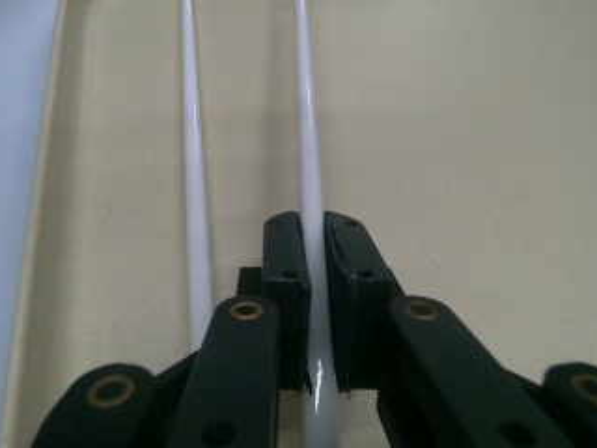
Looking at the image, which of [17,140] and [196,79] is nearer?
[17,140]

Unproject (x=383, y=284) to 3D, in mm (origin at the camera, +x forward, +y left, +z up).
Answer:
(74, -15, -11)

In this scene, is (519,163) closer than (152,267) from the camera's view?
No

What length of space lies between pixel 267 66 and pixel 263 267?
105 mm

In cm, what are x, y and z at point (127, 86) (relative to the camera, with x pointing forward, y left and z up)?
(14.1, 6.1, 4.9)

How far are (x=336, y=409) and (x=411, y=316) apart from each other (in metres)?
0.025

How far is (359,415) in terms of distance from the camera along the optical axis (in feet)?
0.292

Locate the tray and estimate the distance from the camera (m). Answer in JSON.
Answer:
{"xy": [478, 140], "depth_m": 0.154}

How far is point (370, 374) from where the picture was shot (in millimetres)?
78

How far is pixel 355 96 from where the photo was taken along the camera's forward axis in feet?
0.511

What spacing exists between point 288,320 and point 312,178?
0.040 metres

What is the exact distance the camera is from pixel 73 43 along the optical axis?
0.463ft

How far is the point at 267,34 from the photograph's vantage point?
0.166 meters

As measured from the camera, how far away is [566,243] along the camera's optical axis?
0.449ft

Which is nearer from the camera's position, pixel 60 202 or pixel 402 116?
pixel 60 202

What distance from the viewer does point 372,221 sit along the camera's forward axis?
0.129 metres

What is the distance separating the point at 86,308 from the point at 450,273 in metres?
0.103

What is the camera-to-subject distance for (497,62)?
0.586 ft
